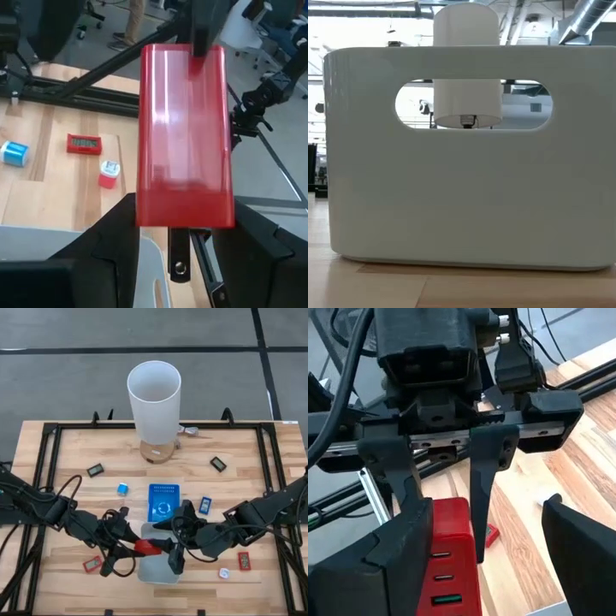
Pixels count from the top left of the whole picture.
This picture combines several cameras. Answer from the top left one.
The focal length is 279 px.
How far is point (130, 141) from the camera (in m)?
0.579
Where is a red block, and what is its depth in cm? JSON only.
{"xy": [186, 140], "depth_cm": 7.5}
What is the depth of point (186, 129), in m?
0.075
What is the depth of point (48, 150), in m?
0.488
